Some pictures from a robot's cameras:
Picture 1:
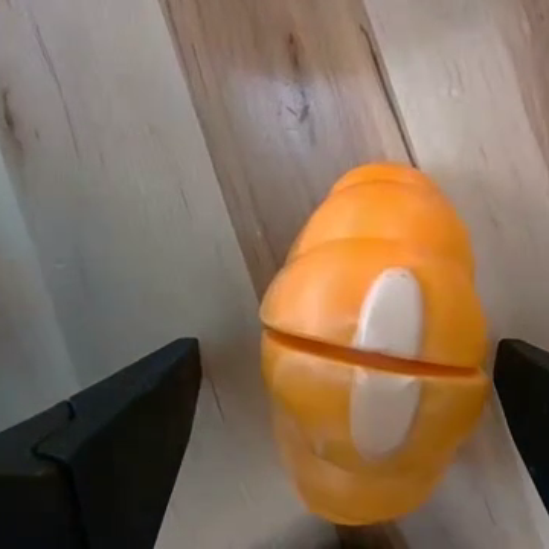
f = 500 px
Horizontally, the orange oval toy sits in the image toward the right.
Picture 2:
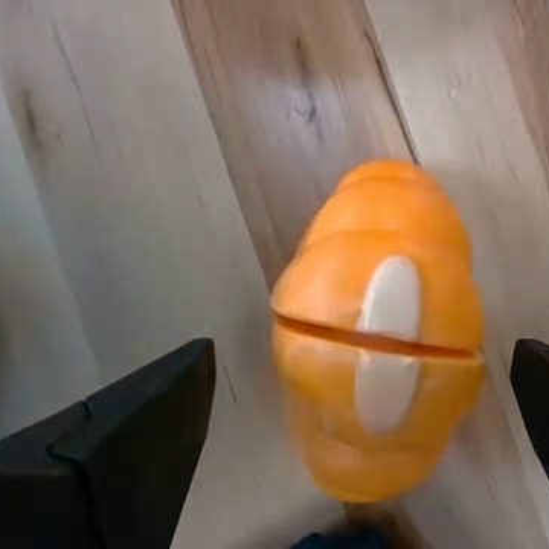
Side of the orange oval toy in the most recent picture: right.
